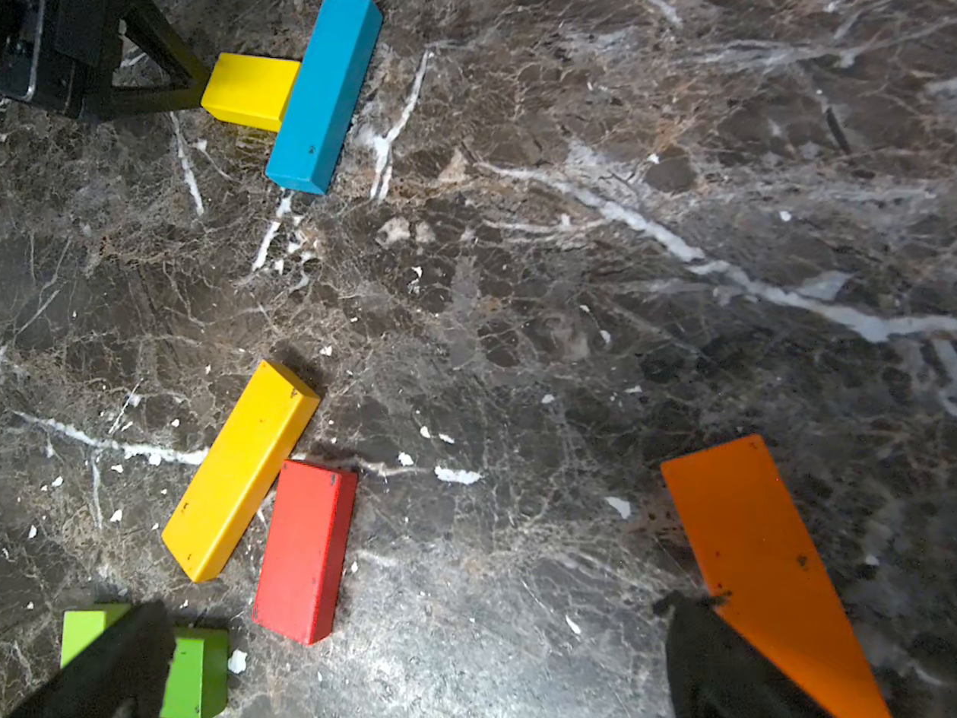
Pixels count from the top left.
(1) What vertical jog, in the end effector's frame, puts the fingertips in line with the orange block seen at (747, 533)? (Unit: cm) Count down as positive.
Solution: +2.4
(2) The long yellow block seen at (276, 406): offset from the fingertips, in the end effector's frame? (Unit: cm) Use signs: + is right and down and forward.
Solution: (-5.8, +3.6, +12.1)
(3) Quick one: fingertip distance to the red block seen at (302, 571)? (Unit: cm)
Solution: 11.8
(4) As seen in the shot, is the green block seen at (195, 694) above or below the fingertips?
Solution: below
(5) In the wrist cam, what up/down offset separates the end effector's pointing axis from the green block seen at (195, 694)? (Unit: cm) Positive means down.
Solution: +12.8
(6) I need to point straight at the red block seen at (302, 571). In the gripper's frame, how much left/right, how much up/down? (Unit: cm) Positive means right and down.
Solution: (-4.3, +7.8)
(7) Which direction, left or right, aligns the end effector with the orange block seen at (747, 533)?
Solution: right
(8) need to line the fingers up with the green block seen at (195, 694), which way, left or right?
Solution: left
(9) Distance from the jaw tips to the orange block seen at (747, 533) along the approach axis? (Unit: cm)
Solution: 4.5
